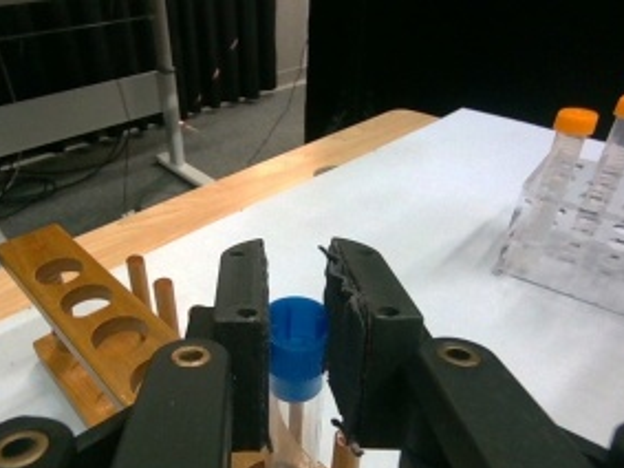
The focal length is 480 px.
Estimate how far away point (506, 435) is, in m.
0.054
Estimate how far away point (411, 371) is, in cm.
7.4
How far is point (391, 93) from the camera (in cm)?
149.3
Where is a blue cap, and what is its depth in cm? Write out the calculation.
Position in the image: (298, 314)
Edges: (298, 296), (298, 400)
Apparent size = 400 − 296 = 104 px
Physical size ≈ 2.1 cm
Distance = focal length × physical size ÷ apparent size = 480 × 2.1 ÷ 104 = 9.7 cm
